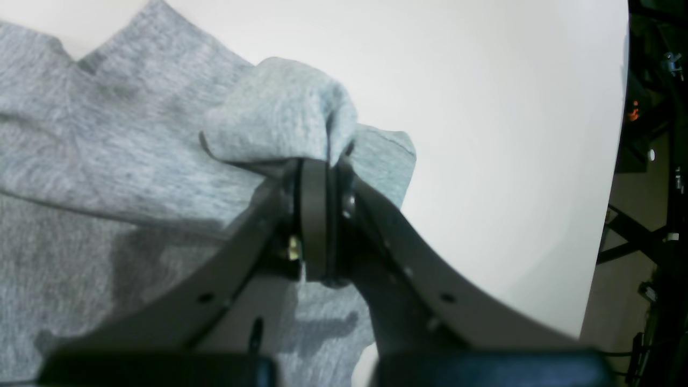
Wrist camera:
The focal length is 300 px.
Operator: does the surface at [141, 329] sit further than 2.8 centimeters away from the lens
Robot: yes
Operator: Distance from camera to the surface at [560, 139]: does it exceed 14 centimeters?
Robot: yes
Operator: How much farther into the scene does the surface at [119, 205] lie than the surface at [435, 303]? Round it.
Robot: 7 centimeters
Operator: Which of the surface at [9, 113] or the surface at [588, 25] is the shorter distance from the camera?
Robot: the surface at [9, 113]
Operator: For this image, determine the depth of the surface at [387, 172]. Round it.
Robot: 18 centimeters
Operator: How far do you reckon the surface at [387, 172] is from the surface at [119, 205]? Round it.
Robot: 14 centimeters
